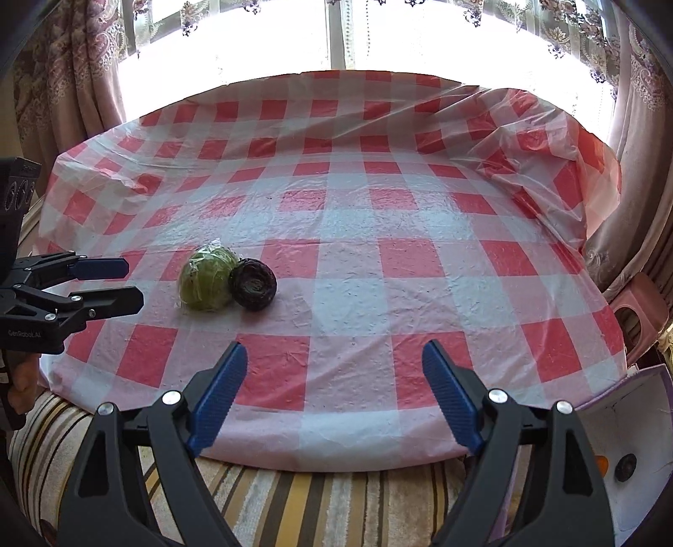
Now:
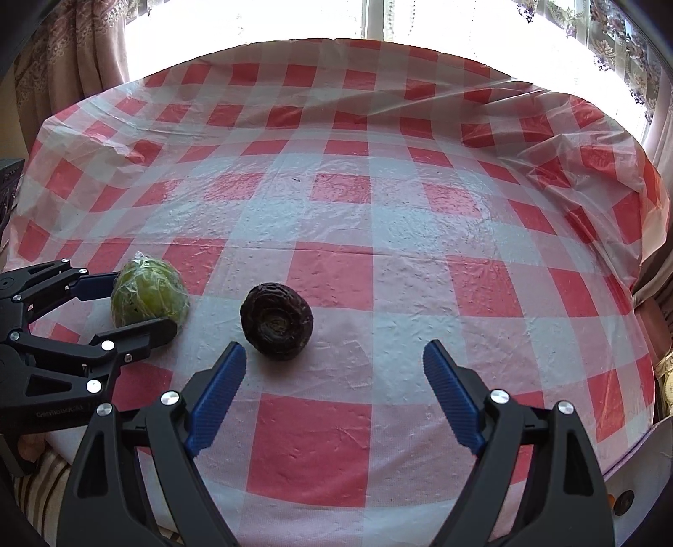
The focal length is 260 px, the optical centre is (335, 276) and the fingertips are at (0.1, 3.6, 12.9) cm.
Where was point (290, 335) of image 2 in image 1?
[263, 291]
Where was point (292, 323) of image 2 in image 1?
[266, 284]
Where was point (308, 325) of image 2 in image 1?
[274, 287]
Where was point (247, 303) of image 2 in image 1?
[236, 269]
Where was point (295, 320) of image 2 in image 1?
[268, 282]
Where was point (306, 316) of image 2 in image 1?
[274, 282]
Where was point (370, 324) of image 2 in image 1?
[313, 286]
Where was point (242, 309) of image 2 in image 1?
[231, 274]
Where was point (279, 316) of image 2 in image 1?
[257, 278]
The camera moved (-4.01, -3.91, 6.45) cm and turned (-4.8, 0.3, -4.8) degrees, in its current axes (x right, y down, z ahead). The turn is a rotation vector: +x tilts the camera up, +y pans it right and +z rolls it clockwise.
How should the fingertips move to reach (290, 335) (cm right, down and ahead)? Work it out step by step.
Same point in image 1: (263, 291)
Lens distortion: small
Corrected for the turn = (263, 291) rotated by (4.8, -0.3, 4.8) degrees = (261, 263)
Parallax in y = 263 − 335 = -72 px
Pixels from centre = 263 − 276 = -13 px
Depth = (focal length × move down − pixels from centre × move ahead) ÷ parallax = (260 × (-3.91) − (-13) × 6.45) ÷ (-72) = (-1016.6 − (-83.85)) ÷ (-72) = -932.75 ÷ (-72) = 13.0 cm
Right of the camera = (x − centre x) × depth ÷ focal length = (290 − 335) × 13.0 ÷ 260 = -2.2 cm
Down from the camera = (y − centre y) × depth ÷ focal length = (335 − 276) × 13.0 ÷ 260 = 3.0 cm
Offset = (right, down, depth) − fingertips = (-2.2, 3.0, 13.0) − (0.1, 3.6, 12.9) = (-2.3, -0.6, 0.1) cm
Between the fingers? maybe
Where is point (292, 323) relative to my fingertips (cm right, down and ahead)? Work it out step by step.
Same point in image 1: (266, 284)
Lens distortion: small
Corrected for the turn = (266, 284) rotated by (4.8, -0.3, 4.8) degrees = (265, 256)
Parallax in y = 256 − 323 = -67 px
Pixels from centre = 256 − 276 = -20 px
Depth = (focal length × move down − pixels from centre × move ahead) ÷ parallax = (260 × (-3.91) − (-20) × 6.45) ÷ (-67) = (-1016.6 − (-129)) ÷ (-67) = -887.6 ÷ (-67) = 13.2 cm
Right of the camera = (x − centre x) × depth ÷ focal length = (292 − 335) × 13.2 ÷ 260 = -2.2 cm
Down from the camera = (y − centre y) × depth ÷ focal length = (323 − 276) × 13.2 ÷ 260 = 2.4 cm
Offset = (right, down, depth) − fingertips = (-2.2, 2.4, 13.2) − (0.1, 3.6, 12.9) = (-2.3, -1.2, 0.3) cm
Between the fingers? maybe
